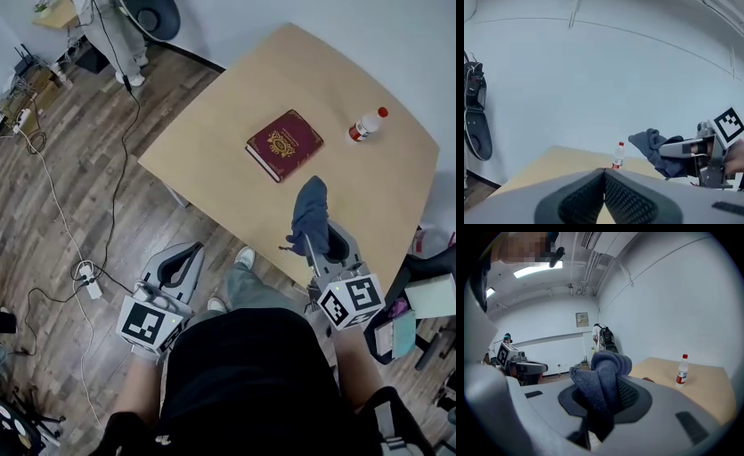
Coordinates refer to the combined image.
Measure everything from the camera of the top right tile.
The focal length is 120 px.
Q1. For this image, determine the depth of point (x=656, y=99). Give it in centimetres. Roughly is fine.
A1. 125 cm.

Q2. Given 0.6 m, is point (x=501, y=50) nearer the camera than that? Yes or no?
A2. No.

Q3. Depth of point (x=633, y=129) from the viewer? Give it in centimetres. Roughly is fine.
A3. 121 cm.

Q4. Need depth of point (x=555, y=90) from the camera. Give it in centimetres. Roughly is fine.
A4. 116 cm.

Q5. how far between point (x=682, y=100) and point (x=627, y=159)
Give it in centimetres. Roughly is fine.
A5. 92 cm.

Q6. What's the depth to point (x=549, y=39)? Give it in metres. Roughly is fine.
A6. 1.16 m.

